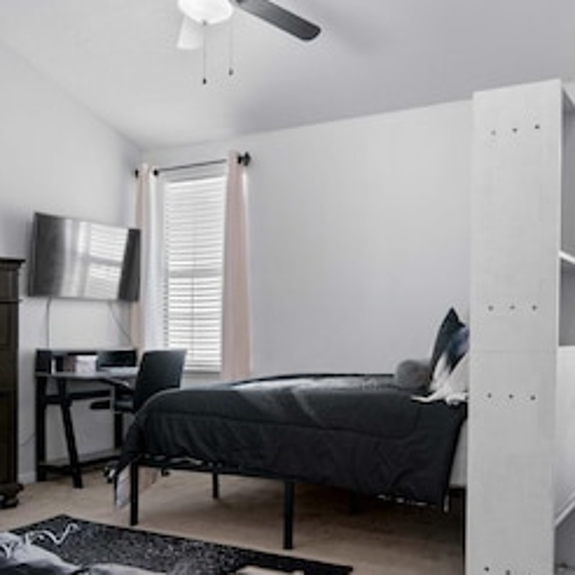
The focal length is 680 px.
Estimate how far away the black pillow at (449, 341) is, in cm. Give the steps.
Endpoints: (453, 308), (432, 375)
Physical size ≈ 35.8 cm
Size in the image = √((453 − 432)² + (375 − 308)²) = 70 px
Distance from the camera = focal length × physical size ÷ size in the image = 680 × 35.8 ÷ 70 = 347.8 cm
